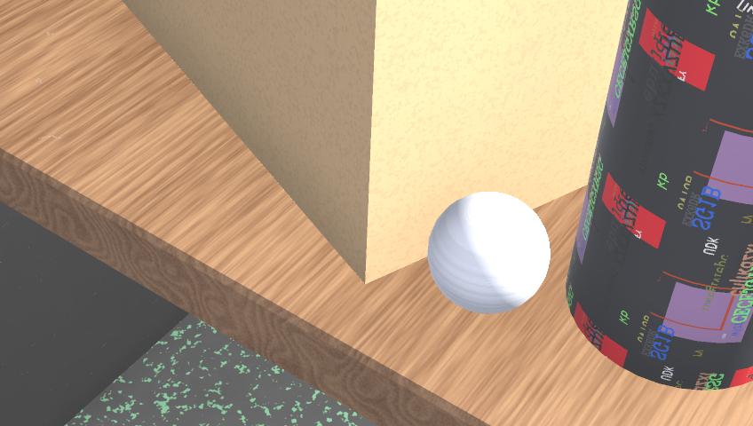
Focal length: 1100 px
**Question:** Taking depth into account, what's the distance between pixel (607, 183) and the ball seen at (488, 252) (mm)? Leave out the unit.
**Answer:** 42

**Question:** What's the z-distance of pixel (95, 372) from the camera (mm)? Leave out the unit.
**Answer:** 1251

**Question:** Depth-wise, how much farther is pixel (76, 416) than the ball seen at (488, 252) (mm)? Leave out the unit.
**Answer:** 930

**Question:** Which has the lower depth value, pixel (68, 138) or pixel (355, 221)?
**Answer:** pixel (355, 221)

